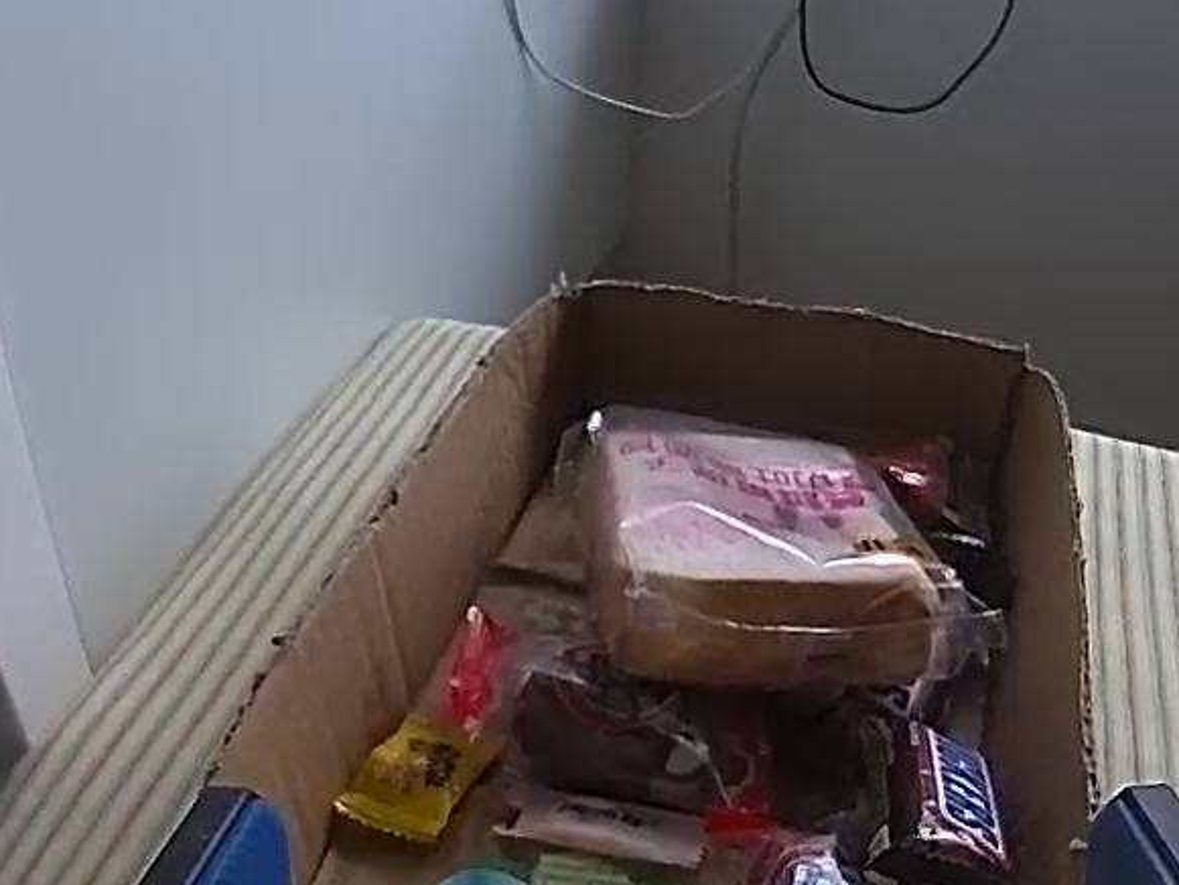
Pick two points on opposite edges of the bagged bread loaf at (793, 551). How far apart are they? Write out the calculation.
Actual size ≈ 8.6 cm
Edges: (583, 543), (927, 557)
Size in pixels = sqrt((927 - 583)^2 + (557 - 543)^2) = 344 px
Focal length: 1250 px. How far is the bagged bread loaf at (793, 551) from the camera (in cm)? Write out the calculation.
Depth = focal length * actual size / size in pixels = 1250 * 8.6 / 344 = 31.2 cm
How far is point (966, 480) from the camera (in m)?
0.416
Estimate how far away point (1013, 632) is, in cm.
34.1
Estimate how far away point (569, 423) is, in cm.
43.5
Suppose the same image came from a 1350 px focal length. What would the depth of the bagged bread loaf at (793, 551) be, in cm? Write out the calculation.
Depth = focal length * actual size / size in pixels = 1350 * 8.6 / 344 = 33.8 cm
